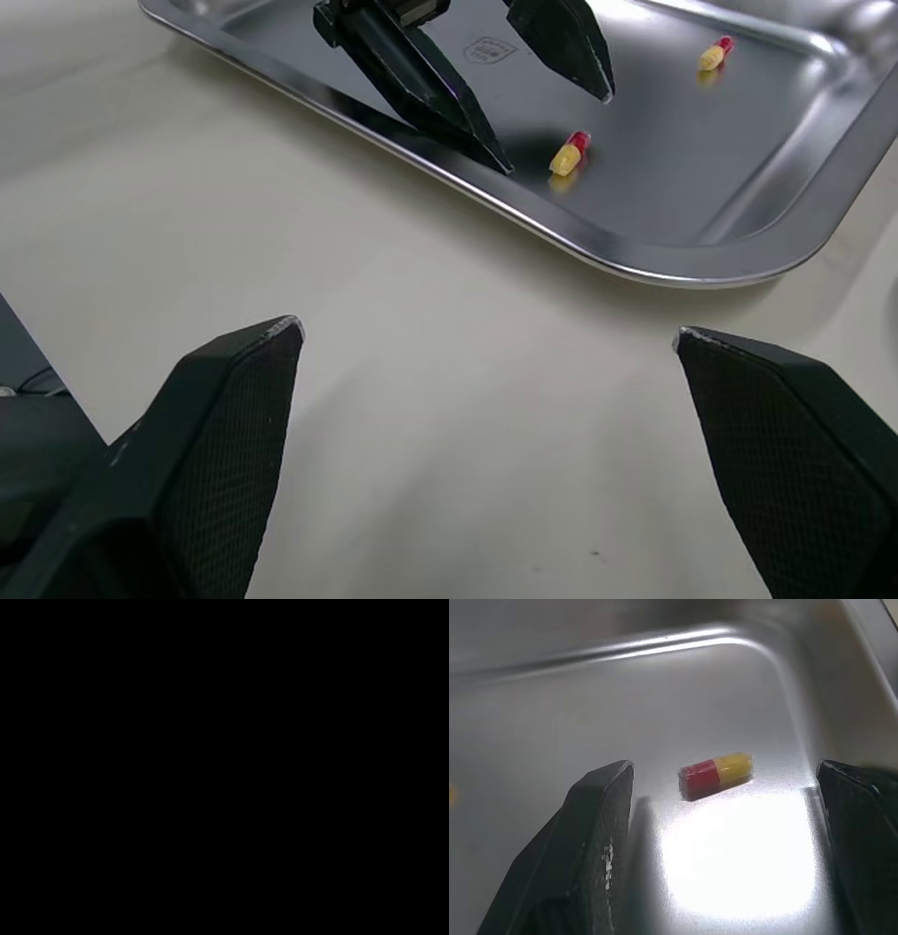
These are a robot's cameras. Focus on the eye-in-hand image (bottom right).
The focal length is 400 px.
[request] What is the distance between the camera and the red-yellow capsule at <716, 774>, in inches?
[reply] 4.5 in.
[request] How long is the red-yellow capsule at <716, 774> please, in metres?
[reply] 0.023 m.
